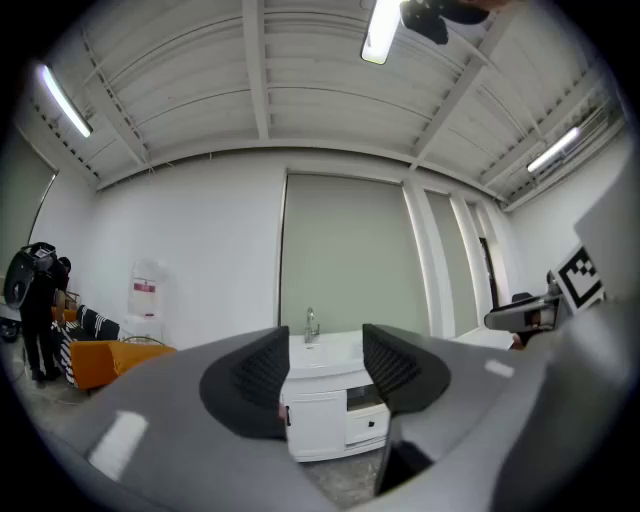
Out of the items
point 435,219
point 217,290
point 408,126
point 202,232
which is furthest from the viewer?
point 435,219

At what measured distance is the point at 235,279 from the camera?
3.474ft

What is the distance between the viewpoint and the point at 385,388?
63mm

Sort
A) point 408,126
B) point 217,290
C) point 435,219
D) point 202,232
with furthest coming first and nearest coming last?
1. point 435,219
2. point 408,126
3. point 202,232
4. point 217,290

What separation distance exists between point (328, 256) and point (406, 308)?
937 millimetres

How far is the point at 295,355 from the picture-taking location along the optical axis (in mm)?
760

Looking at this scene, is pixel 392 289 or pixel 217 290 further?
pixel 392 289

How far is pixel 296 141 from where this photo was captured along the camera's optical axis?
4.546 ft

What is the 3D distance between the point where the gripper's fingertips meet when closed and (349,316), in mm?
1256

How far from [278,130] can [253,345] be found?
1978 mm

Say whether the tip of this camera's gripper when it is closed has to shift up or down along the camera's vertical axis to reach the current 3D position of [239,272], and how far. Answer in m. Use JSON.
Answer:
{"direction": "down", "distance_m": 0.093}

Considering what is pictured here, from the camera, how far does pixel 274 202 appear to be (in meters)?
1.310

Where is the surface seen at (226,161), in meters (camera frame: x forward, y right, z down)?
(1.422, -1.125, -1.078)

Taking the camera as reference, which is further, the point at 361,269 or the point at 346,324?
the point at 361,269

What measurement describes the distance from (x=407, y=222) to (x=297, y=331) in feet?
5.565

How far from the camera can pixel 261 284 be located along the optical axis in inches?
42.39

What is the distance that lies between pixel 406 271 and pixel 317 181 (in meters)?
1.420

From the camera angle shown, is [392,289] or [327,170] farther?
[327,170]

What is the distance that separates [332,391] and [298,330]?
64.8 cm

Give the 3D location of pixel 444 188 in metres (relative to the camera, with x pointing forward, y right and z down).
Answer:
(1.842, 1.867, -1.005)

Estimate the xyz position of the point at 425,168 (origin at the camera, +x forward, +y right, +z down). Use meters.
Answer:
(1.829, 1.536, -1.281)

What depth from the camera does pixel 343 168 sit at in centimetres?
165.3

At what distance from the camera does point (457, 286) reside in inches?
58.17

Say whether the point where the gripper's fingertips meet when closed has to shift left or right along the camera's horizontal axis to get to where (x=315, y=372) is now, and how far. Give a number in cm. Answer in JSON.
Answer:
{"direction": "left", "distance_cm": 4.0}

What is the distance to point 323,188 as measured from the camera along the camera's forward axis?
164.8 cm

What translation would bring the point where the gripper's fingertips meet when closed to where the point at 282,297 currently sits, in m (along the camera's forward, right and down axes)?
(1.106, -0.348, 0.316)

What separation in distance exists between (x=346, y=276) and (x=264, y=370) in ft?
4.350
